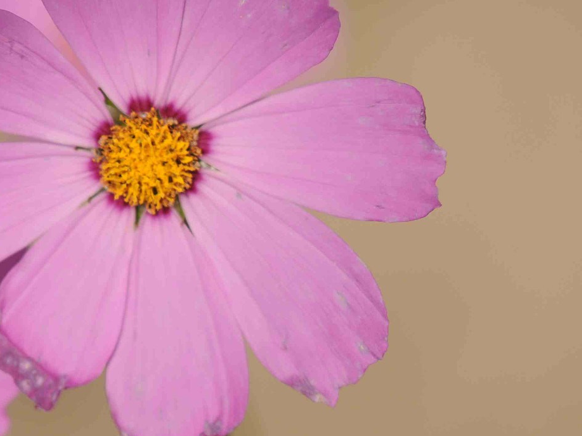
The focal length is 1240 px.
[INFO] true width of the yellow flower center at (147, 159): 0.5 inches.
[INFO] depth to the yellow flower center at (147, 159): 6.1 inches.
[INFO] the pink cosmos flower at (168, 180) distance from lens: 6.1 inches.
